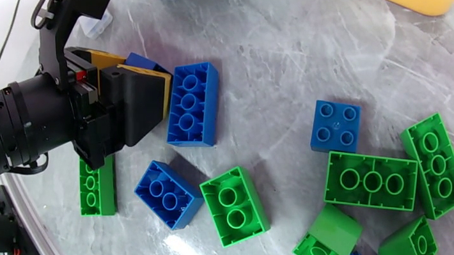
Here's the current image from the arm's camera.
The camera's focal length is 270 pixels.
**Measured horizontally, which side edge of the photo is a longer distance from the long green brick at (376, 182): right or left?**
Left

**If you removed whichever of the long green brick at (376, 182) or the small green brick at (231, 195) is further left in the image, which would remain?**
The long green brick

